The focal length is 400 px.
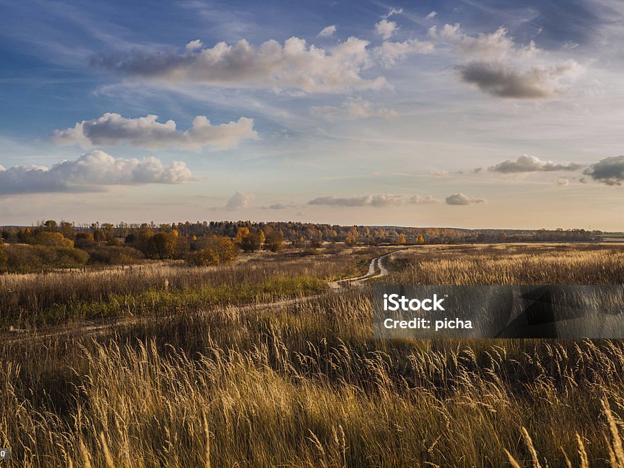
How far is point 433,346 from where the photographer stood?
328 inches

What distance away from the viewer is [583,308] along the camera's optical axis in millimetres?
10245

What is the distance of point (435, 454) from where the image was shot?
3823 millimetres

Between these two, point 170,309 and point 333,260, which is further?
point 333,260

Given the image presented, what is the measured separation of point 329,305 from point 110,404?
285 inches

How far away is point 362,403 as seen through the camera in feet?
16.3

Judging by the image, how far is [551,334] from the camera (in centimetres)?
849

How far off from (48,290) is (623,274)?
78.2 ft

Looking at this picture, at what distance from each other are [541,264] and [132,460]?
23298 millimetres

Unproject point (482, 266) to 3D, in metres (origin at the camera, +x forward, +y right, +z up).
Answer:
(23.75, 10.07, -1.96)

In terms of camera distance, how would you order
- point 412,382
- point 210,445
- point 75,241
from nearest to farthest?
point 210,445
point 412,382
point 75,241

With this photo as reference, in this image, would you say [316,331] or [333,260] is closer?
[316,331]

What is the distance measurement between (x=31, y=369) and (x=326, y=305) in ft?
24.1

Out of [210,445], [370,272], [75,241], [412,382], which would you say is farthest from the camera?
[75,241]

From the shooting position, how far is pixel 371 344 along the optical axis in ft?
28.3

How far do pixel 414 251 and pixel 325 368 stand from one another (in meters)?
68.8

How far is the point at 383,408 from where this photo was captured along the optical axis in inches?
191

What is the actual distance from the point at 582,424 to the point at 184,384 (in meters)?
5.29

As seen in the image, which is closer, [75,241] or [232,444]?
[232,444]

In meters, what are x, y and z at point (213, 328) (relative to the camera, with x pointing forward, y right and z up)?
(10.29, -2.56, -2.46)

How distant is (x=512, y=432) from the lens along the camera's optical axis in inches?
164

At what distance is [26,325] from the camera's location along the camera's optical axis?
1272cm

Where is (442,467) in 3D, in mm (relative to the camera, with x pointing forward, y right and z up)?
(3544, 1148, -2067)
